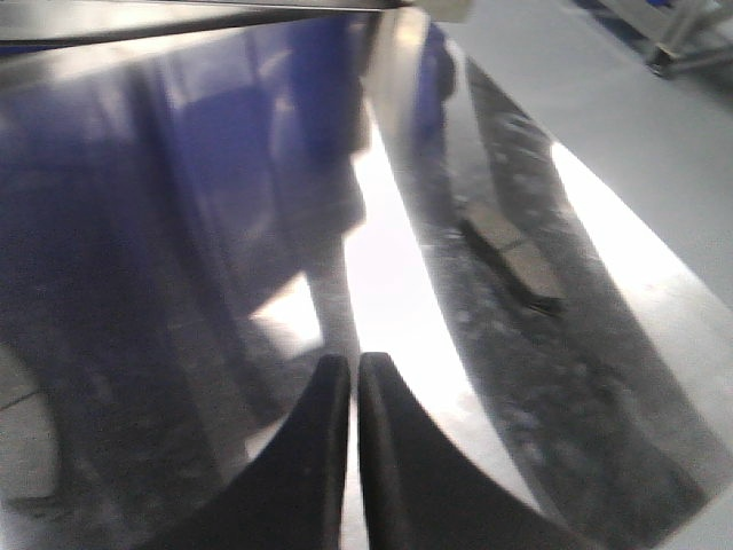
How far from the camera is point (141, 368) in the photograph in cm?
34.0

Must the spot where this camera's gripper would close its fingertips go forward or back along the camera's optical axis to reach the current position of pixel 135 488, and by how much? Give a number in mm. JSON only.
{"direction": "forward", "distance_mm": 177}

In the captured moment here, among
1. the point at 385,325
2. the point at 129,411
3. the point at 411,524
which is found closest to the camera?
the point at 411,524

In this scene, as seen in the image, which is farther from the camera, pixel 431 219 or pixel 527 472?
pixel 431 219

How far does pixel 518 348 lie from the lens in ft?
1.313

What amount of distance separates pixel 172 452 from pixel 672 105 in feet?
6.893

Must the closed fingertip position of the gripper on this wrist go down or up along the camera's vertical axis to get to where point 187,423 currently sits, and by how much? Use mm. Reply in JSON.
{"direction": "down", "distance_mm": 70}

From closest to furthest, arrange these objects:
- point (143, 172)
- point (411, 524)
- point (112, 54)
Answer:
point (411, 524), point (143, 172), point (112, 54)

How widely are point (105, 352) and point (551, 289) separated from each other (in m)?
0.319

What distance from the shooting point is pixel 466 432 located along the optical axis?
1.161ft

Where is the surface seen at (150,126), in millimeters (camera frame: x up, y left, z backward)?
(104, 172, -481)

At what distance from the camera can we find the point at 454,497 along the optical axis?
6.7cm

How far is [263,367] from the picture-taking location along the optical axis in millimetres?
357

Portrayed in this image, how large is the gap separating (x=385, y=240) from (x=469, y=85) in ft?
0.843

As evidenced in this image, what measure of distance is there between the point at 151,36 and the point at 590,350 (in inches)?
19.45

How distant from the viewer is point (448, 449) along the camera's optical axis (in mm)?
80

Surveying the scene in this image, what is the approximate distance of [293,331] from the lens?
37.7 cm

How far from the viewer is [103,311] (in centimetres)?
36.0

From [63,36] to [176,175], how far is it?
20.3 cm

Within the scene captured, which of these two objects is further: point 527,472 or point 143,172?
point 143,172

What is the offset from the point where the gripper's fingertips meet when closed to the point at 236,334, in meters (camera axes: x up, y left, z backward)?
(-0.025, 0.076, -0.247)

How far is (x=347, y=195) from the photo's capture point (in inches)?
18.53

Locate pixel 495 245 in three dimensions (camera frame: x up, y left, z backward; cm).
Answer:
(0.3, -11.4, -45.3)

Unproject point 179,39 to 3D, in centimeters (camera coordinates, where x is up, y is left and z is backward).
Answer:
(21.0, 17.4, -56.6)

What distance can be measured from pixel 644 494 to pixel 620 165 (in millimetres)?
1555

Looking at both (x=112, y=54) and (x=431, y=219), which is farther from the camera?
(x=112, y=54)

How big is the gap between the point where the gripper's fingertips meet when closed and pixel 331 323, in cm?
26.7
